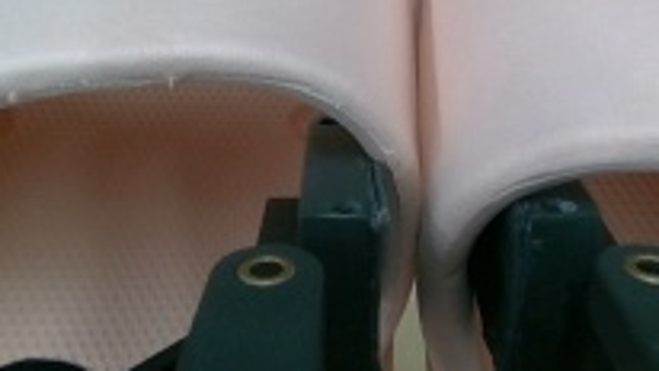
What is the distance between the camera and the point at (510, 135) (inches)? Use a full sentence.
The distance from the camera to the point at (510, 135) is 3 inches.
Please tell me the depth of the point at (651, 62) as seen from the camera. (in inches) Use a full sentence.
The image puts the point at (651, 62) at a depth of 3 inches.
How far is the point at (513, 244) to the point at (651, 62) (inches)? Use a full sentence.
The distance separating the point at (513, 244) and the point at (651, 62) is roughly 1 inch.
